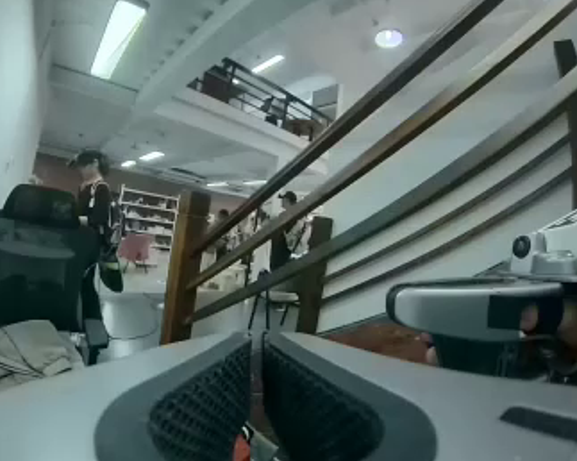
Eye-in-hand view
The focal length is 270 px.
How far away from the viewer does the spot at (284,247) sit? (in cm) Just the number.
377

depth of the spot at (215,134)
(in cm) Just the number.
383

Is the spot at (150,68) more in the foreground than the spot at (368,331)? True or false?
false

